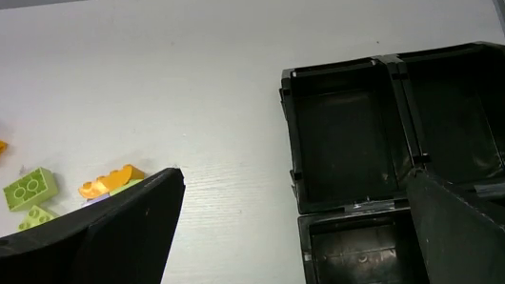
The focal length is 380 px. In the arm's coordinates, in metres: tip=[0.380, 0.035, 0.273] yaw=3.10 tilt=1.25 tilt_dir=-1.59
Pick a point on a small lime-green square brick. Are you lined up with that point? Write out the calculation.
Small lime-green square brick: at (36, 187)
Going straight down, the gripper lands at: (310, 233)
Offset right in the picture ≈ -0.313 m
Offset up in the picture ≈ 0.057 m
Picture right, in the arm's axes = (cos(yaw), sin(yaw)) = (cos(3.10), sin(3.10)) = (-0.999, 0.042)
Picture up, in the arm's axes = (-sin(yaw), cos(yaw)) = (-0.042, -0.999)
Move = offset right * picture right + offset up * picture up = -0.313 * (-0.999, 0.042) + 0.057 * (-0.042, -0.999) = (0.310, -0.070) m
Goal = tip + move = (0.380, 0.035) + (0.310, -0.070) = (0.690, -0.035) m
Length of the move = sqrt(0.310^2 + (-0.070)^2) = 0.318 m
Lined up (within 0.02 m)? 0.318 >= 0.02, so no
